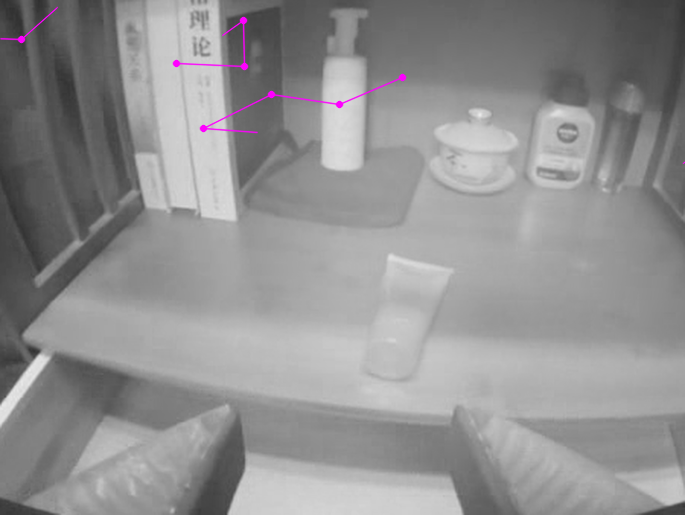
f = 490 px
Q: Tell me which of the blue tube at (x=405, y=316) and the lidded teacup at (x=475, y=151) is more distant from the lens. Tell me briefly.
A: the lidded teacup
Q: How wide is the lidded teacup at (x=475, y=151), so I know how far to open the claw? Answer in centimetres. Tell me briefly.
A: Probably around 8.1 centimetres.
